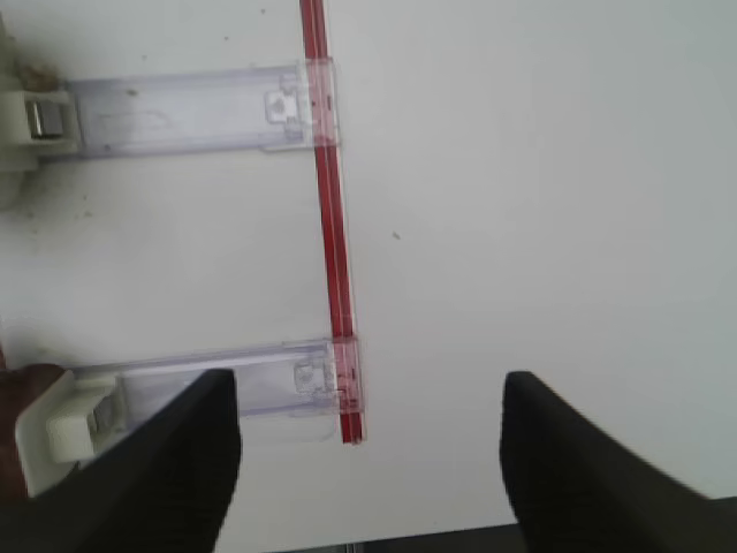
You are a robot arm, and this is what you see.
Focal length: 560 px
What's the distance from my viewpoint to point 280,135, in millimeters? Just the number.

259

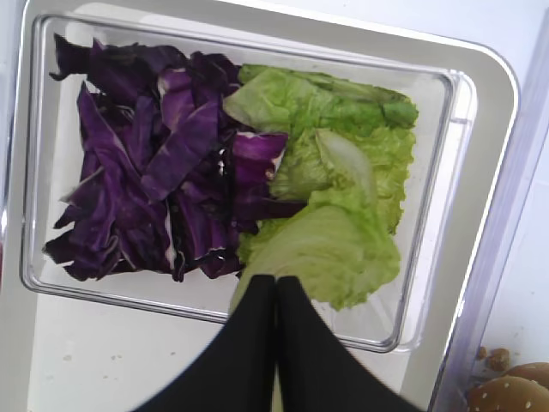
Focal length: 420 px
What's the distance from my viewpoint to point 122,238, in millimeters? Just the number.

230

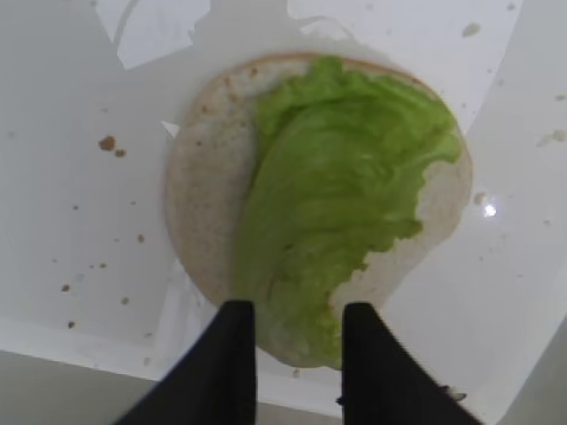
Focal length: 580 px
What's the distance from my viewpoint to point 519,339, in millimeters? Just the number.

209

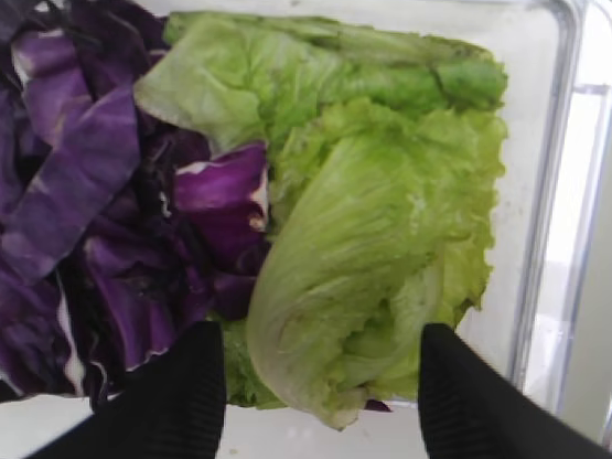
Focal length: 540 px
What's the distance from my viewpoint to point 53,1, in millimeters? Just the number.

141

